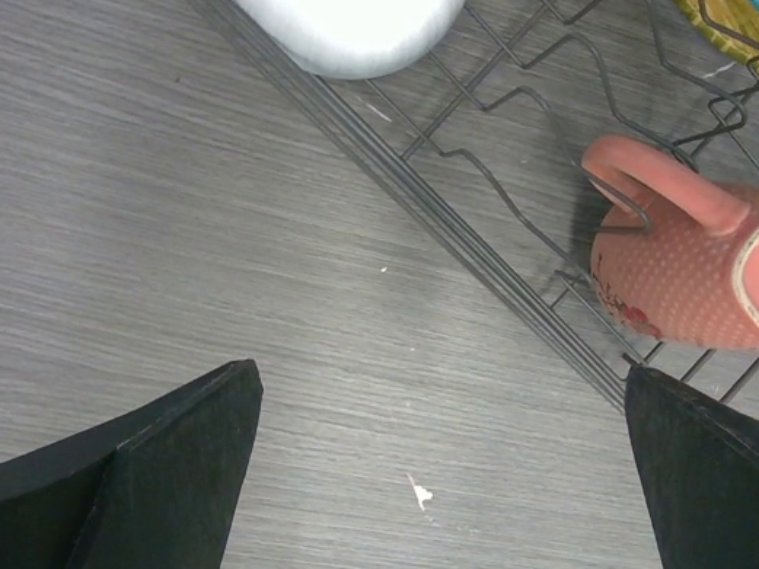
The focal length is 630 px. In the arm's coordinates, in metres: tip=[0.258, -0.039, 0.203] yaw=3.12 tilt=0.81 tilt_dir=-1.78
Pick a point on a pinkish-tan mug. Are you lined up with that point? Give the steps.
Pinkish-tan mug: at (736, 277)
Spot straight below the gripper: (375, 307)
Error right in the picture ≈ 0.123 m
Error up in the picture ≈ 0.021 m
Picture right, in the arm's axes = (cos(yaw), sin(yaw)) = (cos(3.12), sin(3.12)) = (-1.000, 0.022)
Picture up, in the arm's axes = (-sin(yaw), cos(yaw)) = (-0.022, -1.000)
Move = error right × picture right + error up × picture up = 0.123 × (-1.000, 0.022) + 0.021 × (-0.022, -1.000) = (-0.123, -0.018) m
Goal = tip + move = (0.258, -0.039) + (-0.123, -0.018) = (0.135, -0.057) m
Distance to move = √((-0.123)² + (-0.018)²) = 0.124 m
Lined up (within 0.02 m)? 0.124 ≥ 0.02, so no
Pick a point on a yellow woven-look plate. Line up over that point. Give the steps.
Yellow woven-look plate: at (727, 6)
Spot straight below the gripper: (375, 307)
Error right in the picture ≈ 0.183 m
Error up in the picture ≈ 0.159 m
Picture right, in the arm's axes = (cos(yaw), sin(yaw)) = (cos(3.12), sin(3.12)) = (-1.000, 0.022)
Picture up, in the arm's axes = (-sin(yaw), cos(yaw)) = (-0.022, -1.000)
Move = error right × picture right + error up × picture up = 0.183 × (-1.000, 0.022) + 0.159 × (-0.022, -1.000) = (-0.186, -0.155) m
Goal = tip + move = (0.258, -0.039) + (-0.186, -0.155) = (0.072, -0.194) m
Distance to move = √((-0.186)² + (-0.155)²) = 0.242 m
Lined up before the move (within 0.02 m)? 0.242 ≥ 0.02, so no
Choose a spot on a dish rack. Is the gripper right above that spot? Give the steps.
Dish rack: at (581, 69)
Spot straight below the gripper: (375, 307)
Error right in the picture ≈ 0.111 m
Error up in the picture ≈ 0.127 m
Picture right, in the arm's axes = (cos(yaw), sin(yaw)) = (cos(3.12), sin(3.12)) = (-1.000, 0.022)
Picture up, in the arm's axes = (-sin(yaw), cos(yaw)) = (-0.022, -1.000)
Move = error right × picture right + error up × picture up = 0.111 × (-1.000, 0.022) + 0.127 × (-0.022, -1.000) = (-0.114, -0.125) m
Goal = tip + move = (0.258, -0.039) + (-0.114, -0.125) = (0.144, -0.164) m
Distance to move = √((-0.114)² + (-0.125)²) = 0.169 m
Lined up (within 0.02 m)? 0.169 ≥ 0.02, so no
